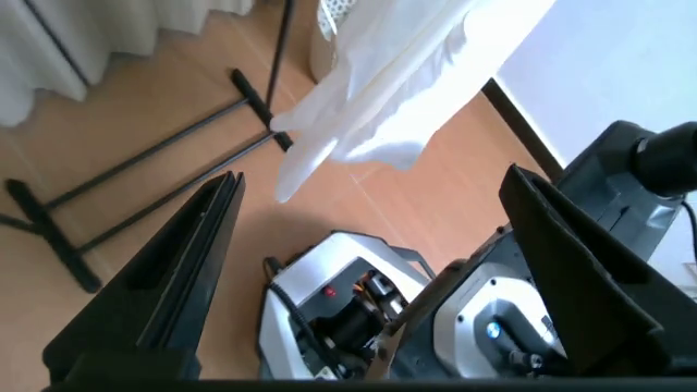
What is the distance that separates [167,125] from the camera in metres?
1.199

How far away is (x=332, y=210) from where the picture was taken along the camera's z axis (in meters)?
1.311

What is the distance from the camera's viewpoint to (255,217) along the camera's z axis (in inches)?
48.03

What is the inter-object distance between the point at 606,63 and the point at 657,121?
0.872ft

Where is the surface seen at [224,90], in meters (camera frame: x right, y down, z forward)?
(-0.436, -0.375, 1.292)

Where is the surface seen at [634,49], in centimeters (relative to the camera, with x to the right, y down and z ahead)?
(95.2, -47.7, 117.0)

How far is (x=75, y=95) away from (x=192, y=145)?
358 mm

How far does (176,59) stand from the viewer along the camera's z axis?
126.4 centimetres

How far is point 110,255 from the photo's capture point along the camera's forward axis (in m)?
1.058

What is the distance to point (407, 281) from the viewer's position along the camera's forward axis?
1063 millimetres

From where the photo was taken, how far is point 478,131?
5.310 ft

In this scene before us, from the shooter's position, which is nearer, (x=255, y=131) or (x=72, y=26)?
(x=72, y=26)

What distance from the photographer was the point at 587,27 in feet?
4.065

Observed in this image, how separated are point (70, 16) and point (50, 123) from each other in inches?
14.19

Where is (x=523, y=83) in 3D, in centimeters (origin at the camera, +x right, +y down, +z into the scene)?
(76.5, -47.9, 153.3)

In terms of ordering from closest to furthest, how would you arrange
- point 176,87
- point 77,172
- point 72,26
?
1. point 72,26
2. point 77,172
3. point 176,87

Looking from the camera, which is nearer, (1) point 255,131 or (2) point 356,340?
(2) point 356,340

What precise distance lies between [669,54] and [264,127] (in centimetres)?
133.5

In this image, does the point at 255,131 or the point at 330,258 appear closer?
the point at 330,258

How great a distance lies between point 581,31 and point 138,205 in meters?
1.610

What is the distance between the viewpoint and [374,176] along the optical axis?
139.7 centimetres

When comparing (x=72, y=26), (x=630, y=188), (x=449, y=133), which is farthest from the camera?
(x=449, y=133)

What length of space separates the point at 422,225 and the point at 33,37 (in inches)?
50.69
